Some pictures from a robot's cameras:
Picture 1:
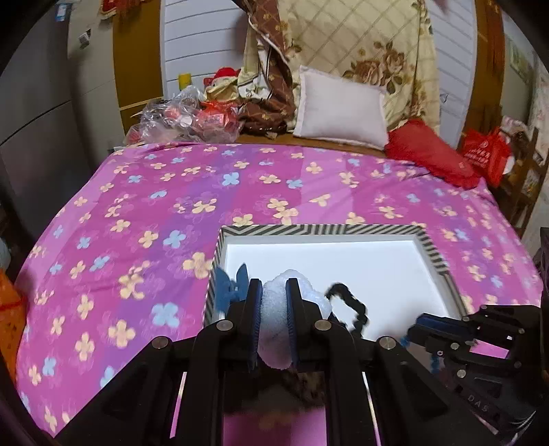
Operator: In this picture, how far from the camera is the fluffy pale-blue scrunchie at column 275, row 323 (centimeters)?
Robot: 10.9 centimetres
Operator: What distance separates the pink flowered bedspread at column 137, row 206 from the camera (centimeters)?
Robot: 37.0 centimetres
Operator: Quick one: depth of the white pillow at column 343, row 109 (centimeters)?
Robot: 72.2 centimetres
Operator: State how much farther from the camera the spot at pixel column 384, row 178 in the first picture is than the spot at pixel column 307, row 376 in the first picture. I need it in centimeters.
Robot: 29.4 centimetres
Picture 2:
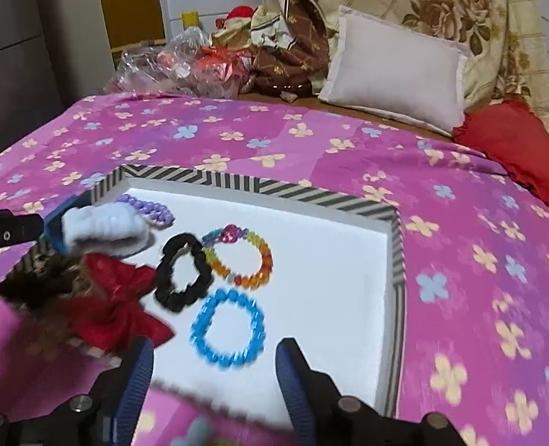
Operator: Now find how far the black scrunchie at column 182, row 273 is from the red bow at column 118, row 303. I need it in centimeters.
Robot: 6.7 centimetres
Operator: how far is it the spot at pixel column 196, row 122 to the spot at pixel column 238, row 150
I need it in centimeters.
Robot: 16.1 centimetres
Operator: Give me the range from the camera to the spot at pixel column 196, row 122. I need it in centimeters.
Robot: 56.5 centimetres
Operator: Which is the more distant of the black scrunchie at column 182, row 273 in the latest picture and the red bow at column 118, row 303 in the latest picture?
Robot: the black scrunchie
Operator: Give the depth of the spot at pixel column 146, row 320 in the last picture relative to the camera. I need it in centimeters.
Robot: 20.6 centimetres
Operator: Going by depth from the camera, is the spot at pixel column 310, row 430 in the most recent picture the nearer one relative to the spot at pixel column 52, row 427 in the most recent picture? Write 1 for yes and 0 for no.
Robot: 0
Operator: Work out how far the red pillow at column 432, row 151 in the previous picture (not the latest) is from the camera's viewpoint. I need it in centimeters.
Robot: 58.1 centimetres
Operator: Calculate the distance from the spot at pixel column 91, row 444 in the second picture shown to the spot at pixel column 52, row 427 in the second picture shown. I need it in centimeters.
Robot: 1.1 centimetres
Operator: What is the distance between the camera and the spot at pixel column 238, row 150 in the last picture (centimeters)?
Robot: 46.5 centimetres
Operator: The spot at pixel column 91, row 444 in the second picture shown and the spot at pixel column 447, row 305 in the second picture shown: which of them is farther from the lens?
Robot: the spot at pixel column 447, row 305 in the second picture shown
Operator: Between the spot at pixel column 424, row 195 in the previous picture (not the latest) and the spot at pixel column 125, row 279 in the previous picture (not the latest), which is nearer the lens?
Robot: the spot at pixel column 125, row 279 in the previous picture (not the latest)
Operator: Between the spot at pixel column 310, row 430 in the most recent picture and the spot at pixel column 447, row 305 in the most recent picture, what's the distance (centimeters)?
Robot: 23.4 centimetres
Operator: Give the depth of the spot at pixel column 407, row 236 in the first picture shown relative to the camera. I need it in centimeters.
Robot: 31.5 centimetres
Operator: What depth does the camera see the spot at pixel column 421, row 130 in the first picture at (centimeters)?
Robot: 65.9 centimetres
